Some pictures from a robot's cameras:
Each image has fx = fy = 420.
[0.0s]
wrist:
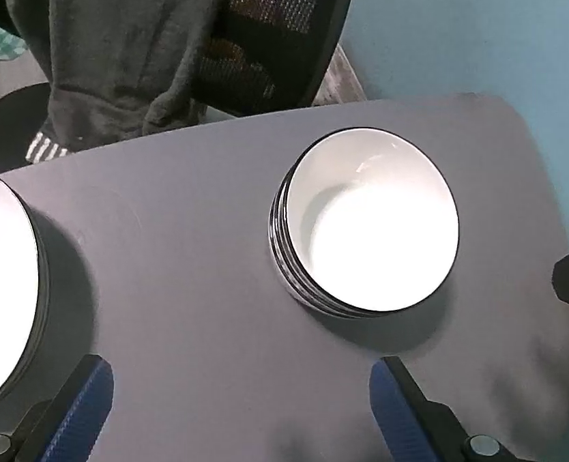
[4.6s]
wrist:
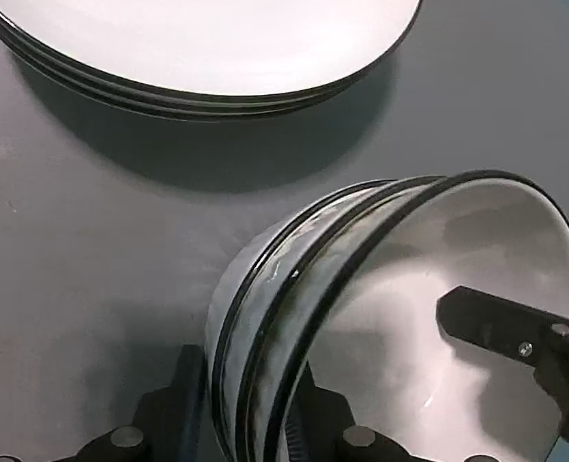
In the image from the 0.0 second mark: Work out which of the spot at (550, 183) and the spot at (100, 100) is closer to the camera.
spot at (550, 183)

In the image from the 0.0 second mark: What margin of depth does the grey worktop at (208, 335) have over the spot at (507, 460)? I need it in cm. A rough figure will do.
21

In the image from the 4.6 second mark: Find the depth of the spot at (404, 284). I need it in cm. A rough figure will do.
15

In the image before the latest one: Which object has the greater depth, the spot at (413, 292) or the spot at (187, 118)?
spot at (187, 118)

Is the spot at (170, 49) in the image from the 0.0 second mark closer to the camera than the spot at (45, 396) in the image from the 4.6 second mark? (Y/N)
N

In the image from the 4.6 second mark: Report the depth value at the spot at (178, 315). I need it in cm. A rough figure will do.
14

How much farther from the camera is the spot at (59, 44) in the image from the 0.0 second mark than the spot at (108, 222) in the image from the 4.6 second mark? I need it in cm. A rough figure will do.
29

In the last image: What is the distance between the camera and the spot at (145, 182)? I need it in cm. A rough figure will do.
13

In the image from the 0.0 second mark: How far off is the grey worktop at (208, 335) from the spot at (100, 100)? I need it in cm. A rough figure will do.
38

